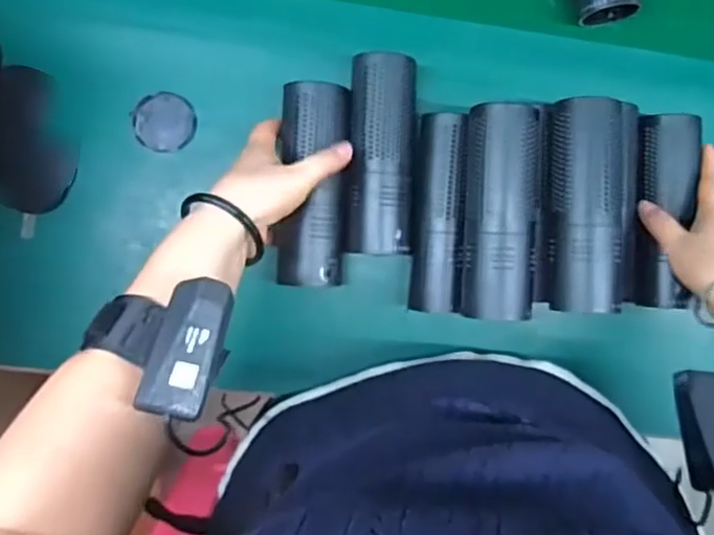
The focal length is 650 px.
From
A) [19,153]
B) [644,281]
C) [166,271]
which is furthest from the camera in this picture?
[19,153]

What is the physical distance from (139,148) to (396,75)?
229 millimetres

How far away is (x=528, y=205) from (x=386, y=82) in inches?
5.98

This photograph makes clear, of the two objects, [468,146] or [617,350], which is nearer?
[468,146]

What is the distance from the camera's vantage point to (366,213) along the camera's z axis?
0.521 m

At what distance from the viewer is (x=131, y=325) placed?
1.258 ft

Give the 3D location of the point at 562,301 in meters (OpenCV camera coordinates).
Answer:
(0.156, 0.025, 0.476)

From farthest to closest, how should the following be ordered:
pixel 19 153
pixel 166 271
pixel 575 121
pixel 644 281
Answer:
pixel 19 153
pixel 644 281
pixel 575 121
pixel 166 271

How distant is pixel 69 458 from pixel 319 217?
24.6 centimetres

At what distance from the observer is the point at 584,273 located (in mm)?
467

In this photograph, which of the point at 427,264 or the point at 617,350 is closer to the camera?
the point at 427,264

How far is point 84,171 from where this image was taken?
1.888 feet

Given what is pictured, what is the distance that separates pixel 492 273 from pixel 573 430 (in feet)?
0.432

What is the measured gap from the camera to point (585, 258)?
46.5 centimetres

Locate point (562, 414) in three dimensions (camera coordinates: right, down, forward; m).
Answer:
(0.135, 0.095, 0.418)

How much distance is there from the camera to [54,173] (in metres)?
0.573

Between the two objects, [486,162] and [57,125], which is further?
[57,125]

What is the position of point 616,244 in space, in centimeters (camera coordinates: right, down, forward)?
(19.6, -1.7, 46.8)

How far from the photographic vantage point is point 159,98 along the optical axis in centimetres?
56.6

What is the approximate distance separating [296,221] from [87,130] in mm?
201

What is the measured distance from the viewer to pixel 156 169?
0.574 meters

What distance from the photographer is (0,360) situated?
588 millimetres

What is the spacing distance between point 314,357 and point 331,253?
141 mm
